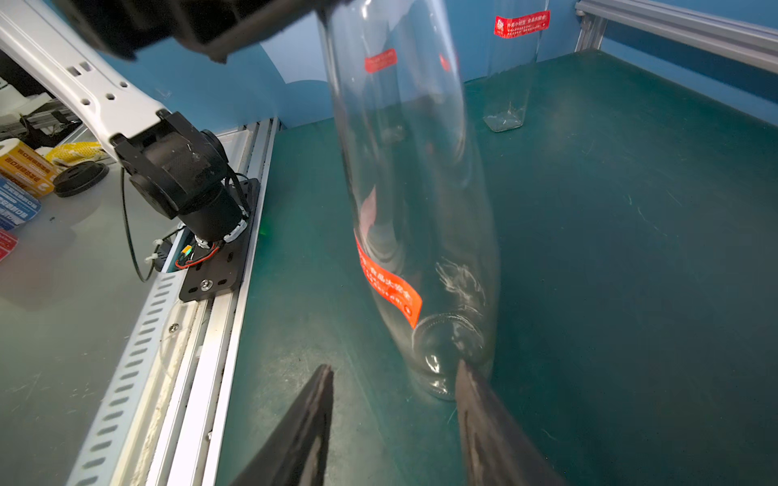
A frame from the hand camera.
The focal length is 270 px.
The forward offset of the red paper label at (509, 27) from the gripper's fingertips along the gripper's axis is 37 centimetres.
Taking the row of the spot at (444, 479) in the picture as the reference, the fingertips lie above it.
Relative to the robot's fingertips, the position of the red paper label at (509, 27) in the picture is higher.
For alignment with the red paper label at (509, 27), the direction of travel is right.
